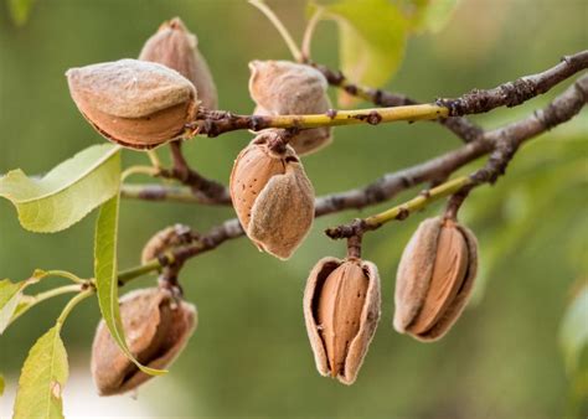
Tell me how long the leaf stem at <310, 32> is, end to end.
2.2 cm
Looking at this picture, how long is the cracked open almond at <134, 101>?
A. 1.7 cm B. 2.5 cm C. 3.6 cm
C. 3.6 cm
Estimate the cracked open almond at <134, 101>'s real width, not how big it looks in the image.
2.4 cm
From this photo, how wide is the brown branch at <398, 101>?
0.4 cm
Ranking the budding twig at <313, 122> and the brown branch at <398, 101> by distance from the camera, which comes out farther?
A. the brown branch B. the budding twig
A. the brown branch
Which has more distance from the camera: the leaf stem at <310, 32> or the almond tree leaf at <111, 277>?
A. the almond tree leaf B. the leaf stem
B. the leaf stem
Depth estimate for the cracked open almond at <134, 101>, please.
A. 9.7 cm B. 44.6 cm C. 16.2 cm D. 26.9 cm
B. 44.6 cm
